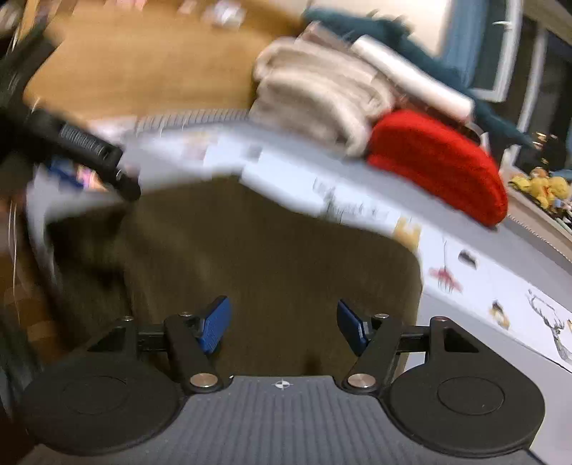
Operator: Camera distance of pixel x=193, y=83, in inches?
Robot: 27.3
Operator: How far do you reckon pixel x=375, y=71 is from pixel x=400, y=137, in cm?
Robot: 28.1
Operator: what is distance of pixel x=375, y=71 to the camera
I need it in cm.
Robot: 75.1
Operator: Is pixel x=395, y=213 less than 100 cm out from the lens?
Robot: yes
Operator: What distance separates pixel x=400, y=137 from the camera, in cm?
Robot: 72.7
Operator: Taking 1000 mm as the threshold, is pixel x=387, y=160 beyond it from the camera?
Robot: no
